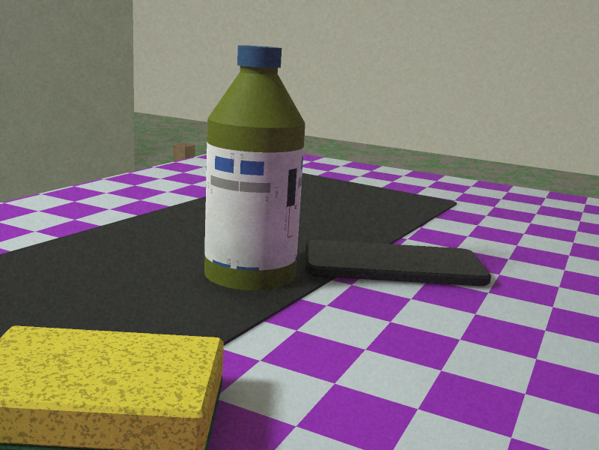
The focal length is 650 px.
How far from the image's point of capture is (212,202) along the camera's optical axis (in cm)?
45.4

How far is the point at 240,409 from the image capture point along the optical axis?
0.32 meters

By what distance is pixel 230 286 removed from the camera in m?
0.46

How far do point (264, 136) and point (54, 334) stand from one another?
18.4cm

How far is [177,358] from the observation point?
305mm

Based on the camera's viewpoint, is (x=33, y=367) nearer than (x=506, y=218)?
Yes

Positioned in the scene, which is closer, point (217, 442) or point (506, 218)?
point (217, 442)

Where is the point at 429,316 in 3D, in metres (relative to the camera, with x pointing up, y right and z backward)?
(-0.062, 0.088, -0.439)

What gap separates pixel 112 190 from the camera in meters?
0.71

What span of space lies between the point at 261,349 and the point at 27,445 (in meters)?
0.14

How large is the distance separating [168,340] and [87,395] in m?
0.06

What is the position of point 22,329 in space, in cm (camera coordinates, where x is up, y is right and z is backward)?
(-5.2, -13.8, -32.3)

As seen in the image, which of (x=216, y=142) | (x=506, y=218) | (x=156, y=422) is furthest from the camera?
(x=506, y=218)

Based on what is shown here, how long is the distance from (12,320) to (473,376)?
0.27 m

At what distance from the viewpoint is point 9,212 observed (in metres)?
0.61

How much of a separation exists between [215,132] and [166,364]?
189 mm

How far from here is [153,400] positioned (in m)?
0.27

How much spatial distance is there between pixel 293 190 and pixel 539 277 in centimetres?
22.2

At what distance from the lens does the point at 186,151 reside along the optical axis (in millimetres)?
2808

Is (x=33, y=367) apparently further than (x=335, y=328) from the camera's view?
No

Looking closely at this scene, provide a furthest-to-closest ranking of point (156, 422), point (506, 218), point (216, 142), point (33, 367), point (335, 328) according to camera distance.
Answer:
point (506, 218) → point (216, 142) → point (335, 328) → point (33, 367) → point (156, 422)

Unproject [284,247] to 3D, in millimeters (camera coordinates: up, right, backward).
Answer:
(-16, -11, -460)

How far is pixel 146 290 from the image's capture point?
446 mm
